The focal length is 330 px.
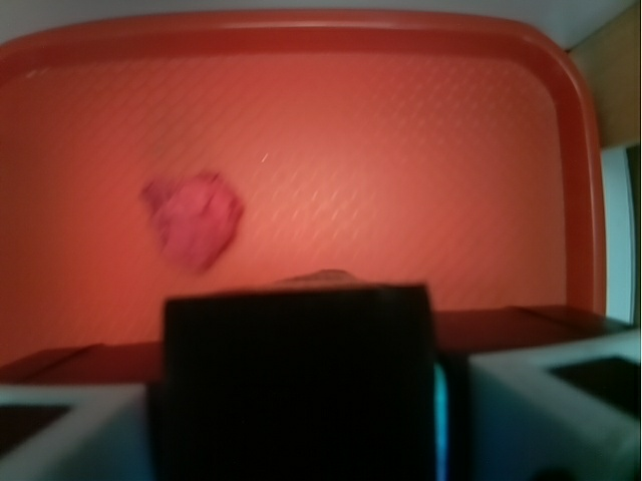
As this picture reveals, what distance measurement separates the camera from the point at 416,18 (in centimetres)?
18.1

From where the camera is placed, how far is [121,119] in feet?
0.612

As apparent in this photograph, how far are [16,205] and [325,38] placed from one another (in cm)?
20.8

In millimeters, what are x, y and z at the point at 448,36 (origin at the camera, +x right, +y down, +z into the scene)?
(84, -122, 185)

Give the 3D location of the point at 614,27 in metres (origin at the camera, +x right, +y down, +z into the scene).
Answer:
(0.186, -0.131, 0.166)

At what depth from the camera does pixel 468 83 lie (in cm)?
19.5

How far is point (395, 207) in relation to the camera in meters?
0.194

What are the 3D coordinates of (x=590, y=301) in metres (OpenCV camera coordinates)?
(0.174, 0.034, 0.188)

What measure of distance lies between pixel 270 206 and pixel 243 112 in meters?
0.057

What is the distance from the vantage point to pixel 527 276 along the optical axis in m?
0.197

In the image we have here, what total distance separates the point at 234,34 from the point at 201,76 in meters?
0.030

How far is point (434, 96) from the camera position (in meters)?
0.194

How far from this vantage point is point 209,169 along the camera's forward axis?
0.620 ft

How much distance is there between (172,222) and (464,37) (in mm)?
195

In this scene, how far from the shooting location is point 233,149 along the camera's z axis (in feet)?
0.621

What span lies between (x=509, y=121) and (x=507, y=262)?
0.087 m

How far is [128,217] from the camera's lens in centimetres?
18.8

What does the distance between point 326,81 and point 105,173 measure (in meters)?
0.139
